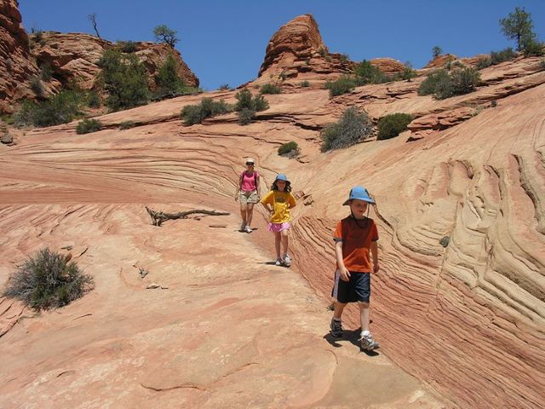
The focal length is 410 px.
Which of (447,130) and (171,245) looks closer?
(171,245)

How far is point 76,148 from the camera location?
1823 centimetres

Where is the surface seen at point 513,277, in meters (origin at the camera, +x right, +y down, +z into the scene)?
(2.40, 0.73, 4.07)

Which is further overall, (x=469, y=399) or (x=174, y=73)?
(x=174, y=73)

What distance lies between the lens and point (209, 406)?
9.90 feet

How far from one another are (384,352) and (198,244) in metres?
4.66

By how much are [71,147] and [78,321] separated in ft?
49.9

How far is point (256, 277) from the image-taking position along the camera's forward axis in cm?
589

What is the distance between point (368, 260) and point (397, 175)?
4.72 metres

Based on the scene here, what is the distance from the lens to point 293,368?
11.1 feet

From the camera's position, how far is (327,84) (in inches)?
868

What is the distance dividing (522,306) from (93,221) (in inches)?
352

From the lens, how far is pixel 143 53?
1674 inches

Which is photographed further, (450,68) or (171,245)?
(450,68)

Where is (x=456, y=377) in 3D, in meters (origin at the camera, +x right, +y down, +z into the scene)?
(1.52, 1.43, 3.37)

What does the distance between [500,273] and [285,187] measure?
3.15 meters

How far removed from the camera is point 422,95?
15.3m

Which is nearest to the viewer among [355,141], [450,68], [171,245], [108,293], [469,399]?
[469,399]

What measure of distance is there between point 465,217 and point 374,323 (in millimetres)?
2153

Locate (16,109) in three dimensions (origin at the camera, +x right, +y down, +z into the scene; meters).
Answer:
(-18.99, -7.05, 30.27)

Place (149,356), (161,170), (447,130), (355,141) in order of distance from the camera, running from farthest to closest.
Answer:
(161,170), (355,141), (447,130), (149,356)

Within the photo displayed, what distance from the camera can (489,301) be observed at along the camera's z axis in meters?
4.07

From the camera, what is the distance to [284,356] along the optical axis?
360 cm
